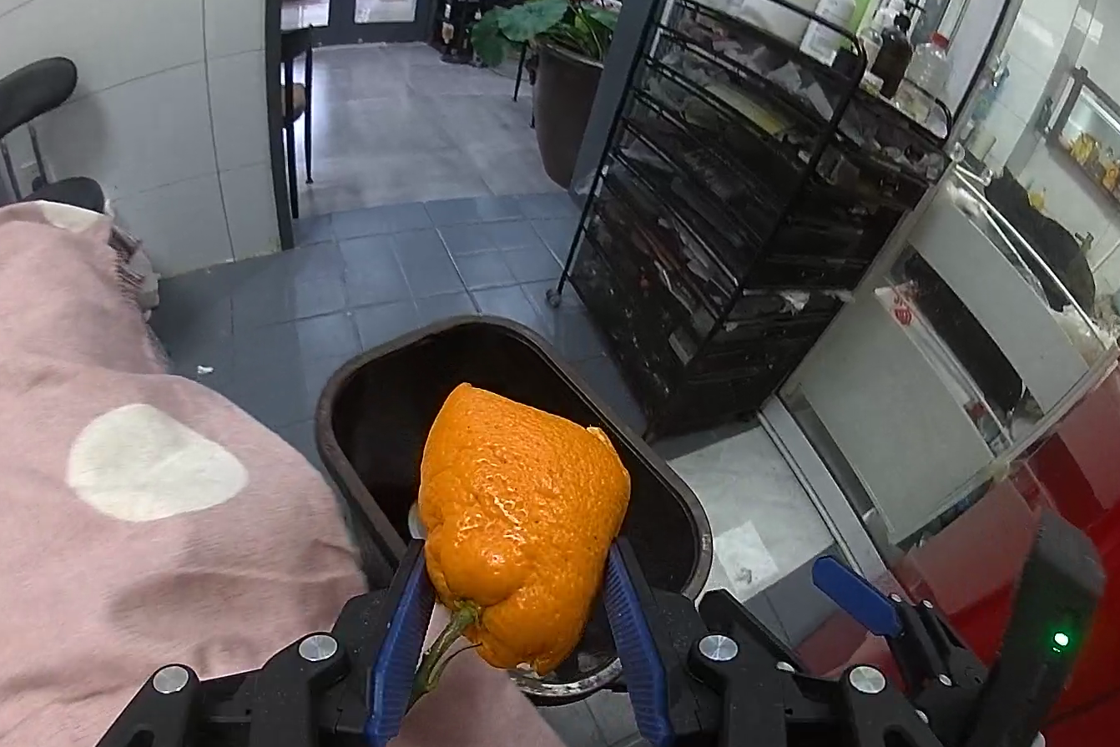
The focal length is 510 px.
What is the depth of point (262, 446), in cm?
18.1
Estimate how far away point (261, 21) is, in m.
0.722
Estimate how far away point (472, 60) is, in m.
3.030
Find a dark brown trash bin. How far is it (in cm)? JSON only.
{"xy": [345, 397], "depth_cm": 38.1}
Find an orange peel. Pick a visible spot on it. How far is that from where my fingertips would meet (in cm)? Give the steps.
Where the fingertips would meet: pixel (522, 556), depth ≈ 13.1 cm
Orange peel: pixel (521, 522), depth ≈ 10.4 cm
Forward = object depth - fingertip depth = 10.4 - 13.1 = -2.7 cm
Right of the fingertips ≈ 0.0 cm
Down from the fingertips ≈ -1.4 cm
Straight-line distance = √(forward² + right² + down²) = √((-2.7)² + 0.0² + (-1.4)²) = 3.0 cm
